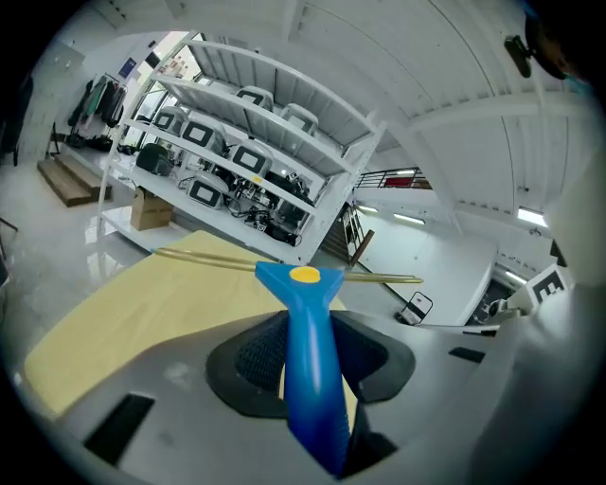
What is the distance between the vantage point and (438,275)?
2.730m

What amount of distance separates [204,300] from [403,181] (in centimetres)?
531.5

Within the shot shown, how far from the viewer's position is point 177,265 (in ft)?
0.841

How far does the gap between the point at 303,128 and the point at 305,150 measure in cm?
20.5

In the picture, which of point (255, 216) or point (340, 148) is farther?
point (340, 148)

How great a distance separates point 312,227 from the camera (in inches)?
56.14

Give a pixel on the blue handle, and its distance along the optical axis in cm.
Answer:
(306, 283), 11.3 cm

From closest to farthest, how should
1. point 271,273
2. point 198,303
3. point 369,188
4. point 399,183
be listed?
point 271,273 < point 198,303 < point 399,183 < point 369,188

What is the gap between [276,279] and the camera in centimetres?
11.4

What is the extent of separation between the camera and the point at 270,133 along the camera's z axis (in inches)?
40.78

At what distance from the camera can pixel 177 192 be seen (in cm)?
86.1

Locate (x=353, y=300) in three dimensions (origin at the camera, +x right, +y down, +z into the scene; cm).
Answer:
(83.2, 103.7, 238.7)

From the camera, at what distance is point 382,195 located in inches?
169.76

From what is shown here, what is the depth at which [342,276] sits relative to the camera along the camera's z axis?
13.2cm

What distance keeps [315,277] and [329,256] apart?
3.828 metres

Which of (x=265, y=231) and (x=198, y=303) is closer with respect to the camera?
(x=198, y=303)

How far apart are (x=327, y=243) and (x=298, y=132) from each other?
3546 mm

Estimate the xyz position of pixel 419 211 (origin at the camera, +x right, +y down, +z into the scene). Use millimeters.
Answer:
(3335, -926, 3536)
